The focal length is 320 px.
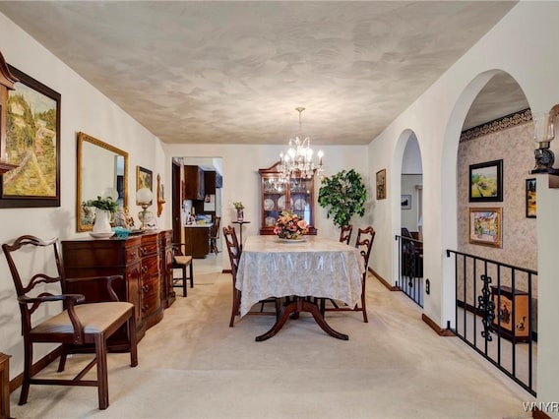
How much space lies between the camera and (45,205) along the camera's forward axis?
7.83 feet

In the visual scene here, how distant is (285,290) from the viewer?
9.72 ft

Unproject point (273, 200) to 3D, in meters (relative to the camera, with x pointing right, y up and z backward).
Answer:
(-0.13, 0.18, -5.99)

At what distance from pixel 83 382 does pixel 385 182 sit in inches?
177

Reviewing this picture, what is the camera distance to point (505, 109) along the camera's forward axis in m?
3.66

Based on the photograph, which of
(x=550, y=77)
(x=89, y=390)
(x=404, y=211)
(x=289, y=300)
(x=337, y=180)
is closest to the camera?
(x=550, y=77)

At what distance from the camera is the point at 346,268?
9.81 feet

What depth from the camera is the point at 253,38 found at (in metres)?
2.25

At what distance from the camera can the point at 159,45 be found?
232 cm

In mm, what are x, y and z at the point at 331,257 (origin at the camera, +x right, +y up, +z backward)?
(480, -447, -3009)

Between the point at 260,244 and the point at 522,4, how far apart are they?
2824 millimetres

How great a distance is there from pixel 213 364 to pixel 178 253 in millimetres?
3244

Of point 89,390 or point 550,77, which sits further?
point 89,390

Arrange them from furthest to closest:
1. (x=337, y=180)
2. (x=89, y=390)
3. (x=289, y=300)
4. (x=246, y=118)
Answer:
(x=337, y=180) > (x=246, y=118) > (x=289, y=300) > (x=89, y=390)

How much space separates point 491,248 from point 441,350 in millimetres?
1924

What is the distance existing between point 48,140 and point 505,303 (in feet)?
14.9

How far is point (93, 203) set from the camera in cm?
263

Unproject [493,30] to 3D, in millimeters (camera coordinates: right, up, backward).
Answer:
(1448, 1212, -2224)

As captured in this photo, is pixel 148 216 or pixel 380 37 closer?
pixel 380 37

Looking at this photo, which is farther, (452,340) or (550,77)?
(452,340)

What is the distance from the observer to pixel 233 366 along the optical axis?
2.43 meters

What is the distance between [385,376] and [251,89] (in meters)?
2.78

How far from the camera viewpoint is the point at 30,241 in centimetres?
207
